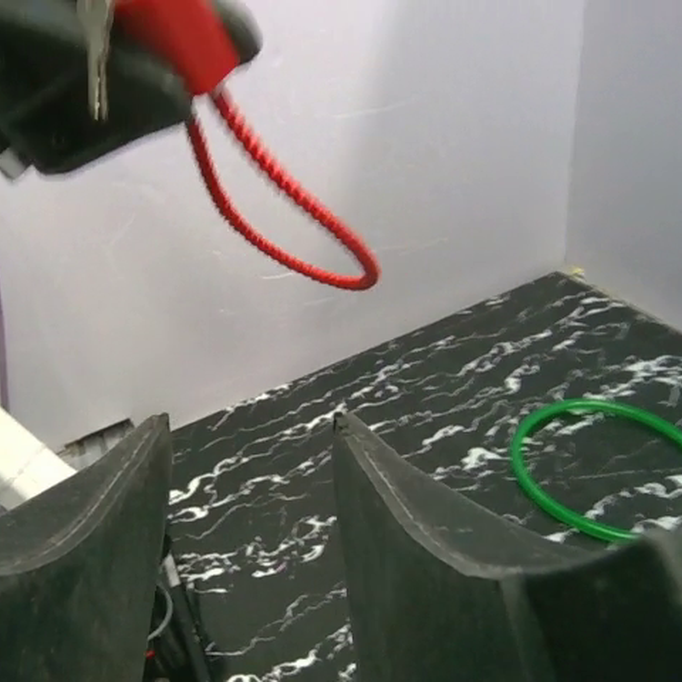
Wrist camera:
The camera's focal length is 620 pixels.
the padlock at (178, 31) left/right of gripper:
left
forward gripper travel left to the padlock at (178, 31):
2.8 in
